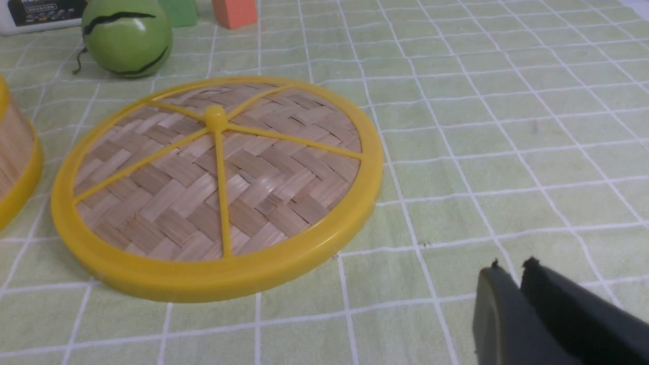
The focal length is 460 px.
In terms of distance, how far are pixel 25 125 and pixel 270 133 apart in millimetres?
183

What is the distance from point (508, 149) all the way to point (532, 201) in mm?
57

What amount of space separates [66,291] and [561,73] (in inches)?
17.39

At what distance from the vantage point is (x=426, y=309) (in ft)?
0.837

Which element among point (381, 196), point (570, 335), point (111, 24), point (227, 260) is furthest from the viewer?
point (111, 24)

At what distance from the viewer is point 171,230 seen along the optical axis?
270 mm

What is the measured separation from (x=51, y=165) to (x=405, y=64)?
0.326m

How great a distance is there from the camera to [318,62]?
0.469m

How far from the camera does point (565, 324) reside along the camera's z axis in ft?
0.313

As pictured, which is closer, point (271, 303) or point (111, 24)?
point (271, 303)

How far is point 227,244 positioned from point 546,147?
25.3cm

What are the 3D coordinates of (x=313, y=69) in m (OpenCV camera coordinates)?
(-0.011, -0.116, 0.457)

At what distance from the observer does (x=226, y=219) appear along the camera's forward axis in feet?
0.899

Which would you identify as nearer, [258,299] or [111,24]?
[258,299]

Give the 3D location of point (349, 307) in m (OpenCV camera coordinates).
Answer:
(0.013, 0.068, 0.257)

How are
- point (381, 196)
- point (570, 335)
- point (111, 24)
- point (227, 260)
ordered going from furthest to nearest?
point (111, 24) > point (381, 196) > point (227, 260) > point (570, 335)

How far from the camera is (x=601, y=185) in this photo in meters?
0.323

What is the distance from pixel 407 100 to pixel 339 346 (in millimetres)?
243

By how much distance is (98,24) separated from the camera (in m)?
0.397

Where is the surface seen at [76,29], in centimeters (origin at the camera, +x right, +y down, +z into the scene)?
(-28.7, -18.1, 53.2)

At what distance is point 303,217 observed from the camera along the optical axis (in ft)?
0.907

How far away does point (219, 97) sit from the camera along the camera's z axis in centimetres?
36.5

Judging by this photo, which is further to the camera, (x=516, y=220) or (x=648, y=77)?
(x=648, y=77)
